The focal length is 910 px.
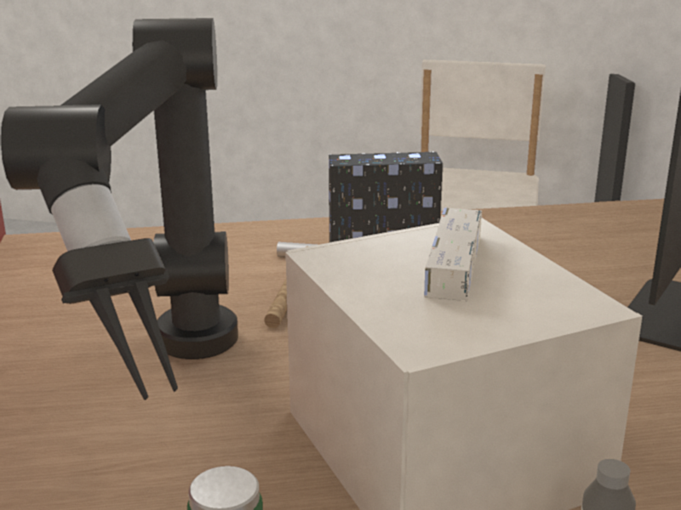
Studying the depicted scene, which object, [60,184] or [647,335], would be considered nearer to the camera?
[60,184]

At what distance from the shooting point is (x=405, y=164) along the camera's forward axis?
1.37 m

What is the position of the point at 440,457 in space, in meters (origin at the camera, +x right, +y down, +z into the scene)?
(0.097, 0.197, 0.884)

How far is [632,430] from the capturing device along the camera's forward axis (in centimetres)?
113.0

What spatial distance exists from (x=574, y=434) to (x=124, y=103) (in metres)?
0.62

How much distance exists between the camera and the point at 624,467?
870mm

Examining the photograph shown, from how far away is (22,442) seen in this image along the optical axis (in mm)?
1111

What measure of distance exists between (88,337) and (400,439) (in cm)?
65.2

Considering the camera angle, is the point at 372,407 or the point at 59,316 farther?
the point at 59,316

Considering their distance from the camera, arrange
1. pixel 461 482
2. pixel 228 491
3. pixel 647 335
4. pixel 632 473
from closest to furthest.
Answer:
pixel 228 491
pixel 461 482
pixel 632 473
pixel 647 335

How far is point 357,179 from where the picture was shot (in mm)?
1370

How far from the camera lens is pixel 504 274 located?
3.347 feet

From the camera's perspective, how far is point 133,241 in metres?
0.96

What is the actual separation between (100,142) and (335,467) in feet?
1.48

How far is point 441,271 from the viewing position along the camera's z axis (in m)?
0.95

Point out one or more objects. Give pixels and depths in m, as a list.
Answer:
- box [453, 255]: 0.982 m

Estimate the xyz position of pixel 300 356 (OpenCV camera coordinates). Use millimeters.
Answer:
(-47, 122, 1093)

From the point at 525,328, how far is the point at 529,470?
15.6cm
